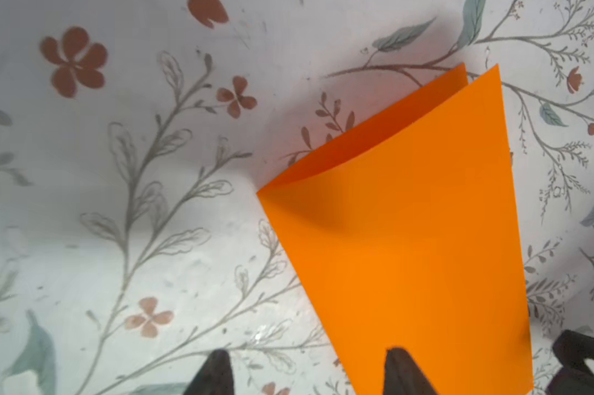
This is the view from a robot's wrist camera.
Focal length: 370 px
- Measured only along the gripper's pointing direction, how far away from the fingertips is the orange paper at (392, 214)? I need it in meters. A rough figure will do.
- The orange paper at (392, 214): 0.06m.
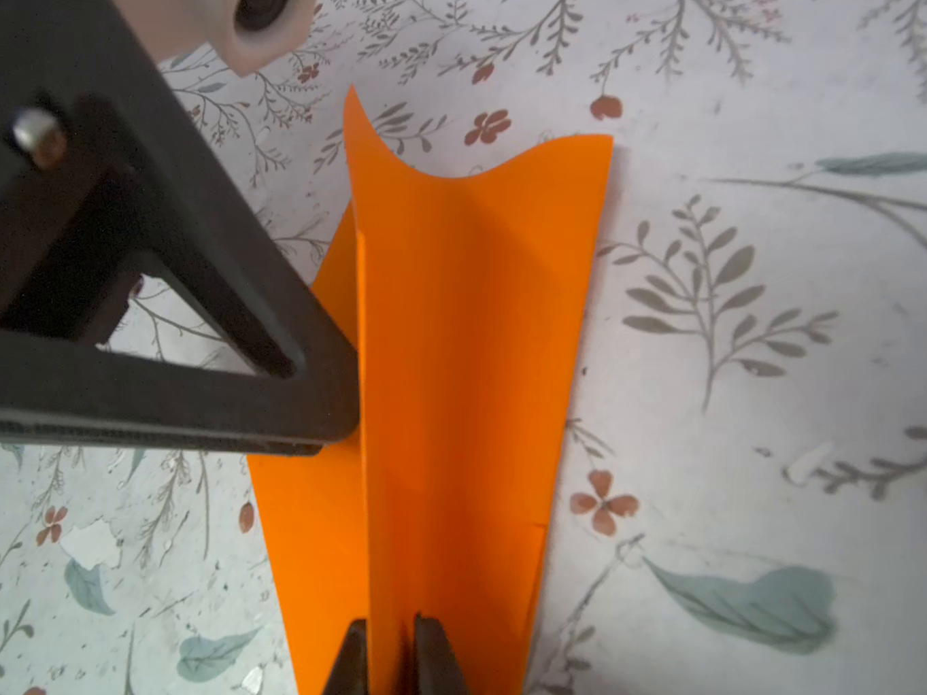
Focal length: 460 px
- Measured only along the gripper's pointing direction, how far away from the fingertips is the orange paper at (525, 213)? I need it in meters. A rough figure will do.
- The orange paper at (525, 213): 0.08m.
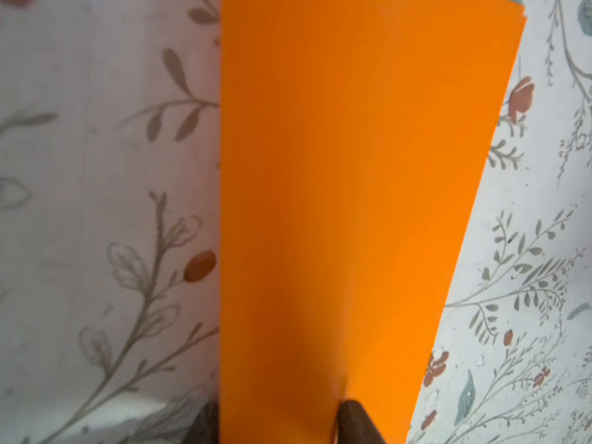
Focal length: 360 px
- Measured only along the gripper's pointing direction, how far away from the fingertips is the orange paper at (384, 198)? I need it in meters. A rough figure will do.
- The orange paper at (384, 198): 0.02m.
